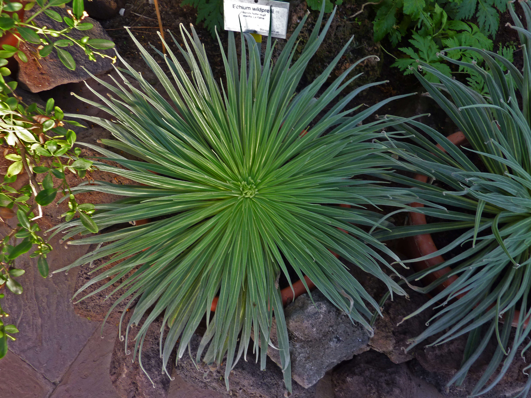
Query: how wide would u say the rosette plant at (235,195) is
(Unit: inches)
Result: 23.4 inches.
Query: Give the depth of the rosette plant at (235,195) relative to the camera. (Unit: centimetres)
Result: 63.6 centimetres.
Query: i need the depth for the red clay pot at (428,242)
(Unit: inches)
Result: 27.1 inches.
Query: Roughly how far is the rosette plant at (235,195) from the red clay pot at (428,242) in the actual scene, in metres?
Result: 0.334 metres.
